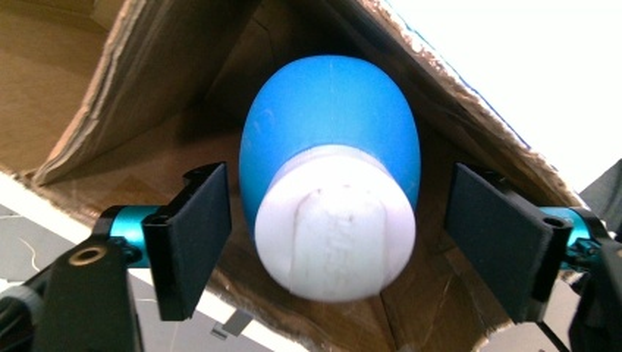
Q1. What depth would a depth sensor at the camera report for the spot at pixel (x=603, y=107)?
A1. 246 millimeters

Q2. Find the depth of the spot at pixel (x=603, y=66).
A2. 235 millimeters

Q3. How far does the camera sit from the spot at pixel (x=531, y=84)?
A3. 240 millimeters

